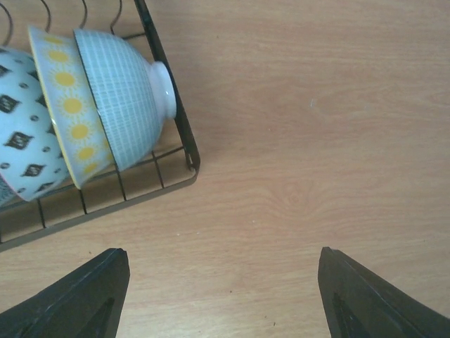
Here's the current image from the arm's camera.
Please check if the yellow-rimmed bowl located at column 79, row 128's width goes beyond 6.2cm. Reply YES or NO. NO
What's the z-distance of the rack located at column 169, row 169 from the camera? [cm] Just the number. 28
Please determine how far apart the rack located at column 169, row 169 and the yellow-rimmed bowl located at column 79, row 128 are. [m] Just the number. 0.12
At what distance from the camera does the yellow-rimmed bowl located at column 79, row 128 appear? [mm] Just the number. 175
